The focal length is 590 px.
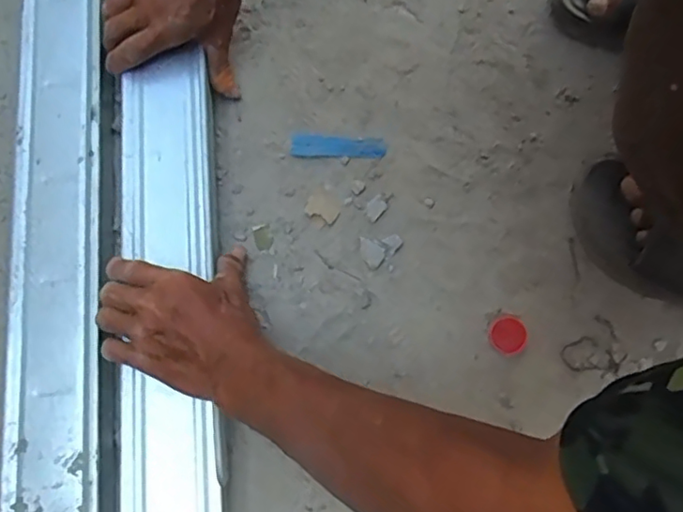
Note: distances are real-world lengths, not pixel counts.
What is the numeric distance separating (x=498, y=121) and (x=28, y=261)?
0.437m

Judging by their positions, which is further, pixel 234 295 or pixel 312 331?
pixel 312 331

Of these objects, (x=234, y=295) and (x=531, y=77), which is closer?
(x=234, y=295)

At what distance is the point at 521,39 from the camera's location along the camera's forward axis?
0.592 metres

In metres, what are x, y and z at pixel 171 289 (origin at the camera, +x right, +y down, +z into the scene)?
(-0.125, 0.024, 0.431)

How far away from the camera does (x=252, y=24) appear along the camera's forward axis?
1.952 ft

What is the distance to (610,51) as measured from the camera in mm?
579

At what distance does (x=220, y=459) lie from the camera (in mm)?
438

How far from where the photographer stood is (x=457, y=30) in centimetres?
59.3

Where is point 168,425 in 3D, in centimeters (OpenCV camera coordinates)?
(-12.9, 12.7, 44.0)

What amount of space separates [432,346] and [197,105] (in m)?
0.297

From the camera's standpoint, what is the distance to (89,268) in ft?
1.597

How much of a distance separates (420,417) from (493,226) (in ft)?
0.899

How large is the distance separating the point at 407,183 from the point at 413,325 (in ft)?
0.437

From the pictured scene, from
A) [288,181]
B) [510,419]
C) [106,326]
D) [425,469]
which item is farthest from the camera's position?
[288,181]

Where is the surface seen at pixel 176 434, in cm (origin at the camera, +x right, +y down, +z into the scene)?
(-12.3, 13.3, 43.9)

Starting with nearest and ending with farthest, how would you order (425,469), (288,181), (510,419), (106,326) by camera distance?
(425,469), (106,326), (510,419), (288,181)

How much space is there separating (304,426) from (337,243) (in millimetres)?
214

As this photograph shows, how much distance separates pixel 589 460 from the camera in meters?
0.221

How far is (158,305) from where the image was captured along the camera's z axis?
0.425m

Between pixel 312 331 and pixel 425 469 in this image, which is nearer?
pixel 425 469

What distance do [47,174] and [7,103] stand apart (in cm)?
11.6

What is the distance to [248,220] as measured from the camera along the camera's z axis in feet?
1.758
